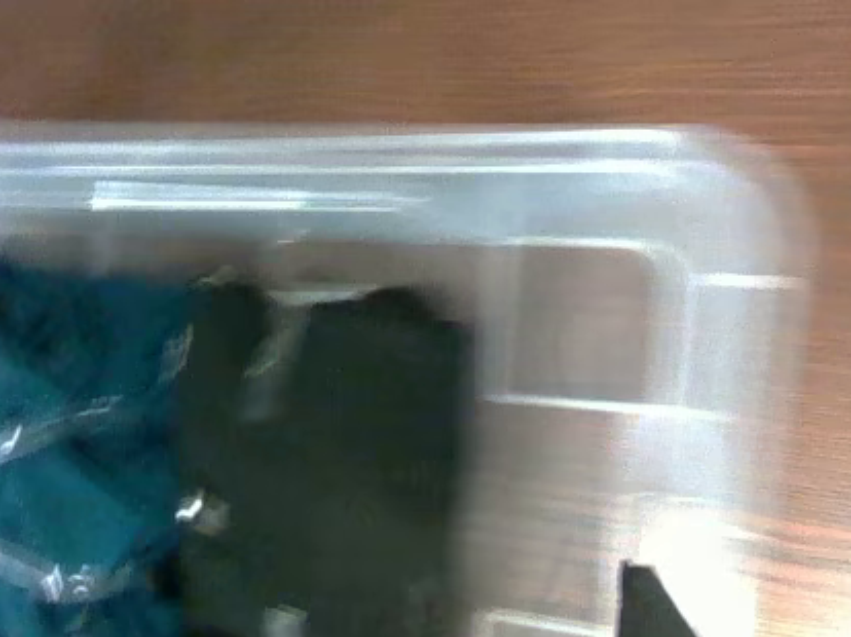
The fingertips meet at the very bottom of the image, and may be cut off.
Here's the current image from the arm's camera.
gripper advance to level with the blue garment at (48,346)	18 centimeters
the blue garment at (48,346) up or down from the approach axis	down
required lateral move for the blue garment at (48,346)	left
